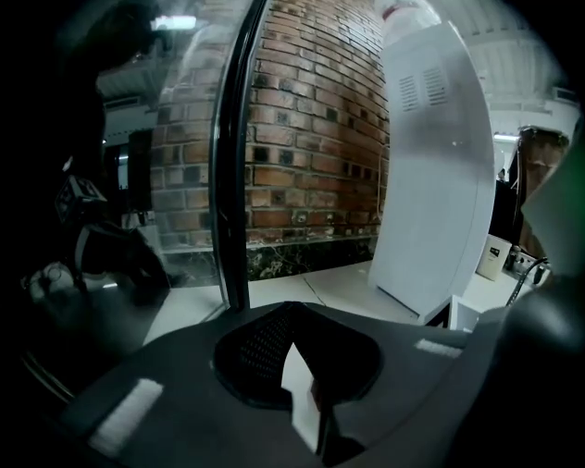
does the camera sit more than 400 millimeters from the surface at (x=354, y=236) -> Yes
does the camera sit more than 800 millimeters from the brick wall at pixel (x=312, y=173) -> No
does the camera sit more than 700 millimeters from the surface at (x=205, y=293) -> No
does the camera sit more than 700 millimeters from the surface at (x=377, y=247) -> No
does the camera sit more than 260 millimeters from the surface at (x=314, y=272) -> Yes
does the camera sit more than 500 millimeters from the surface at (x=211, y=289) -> No
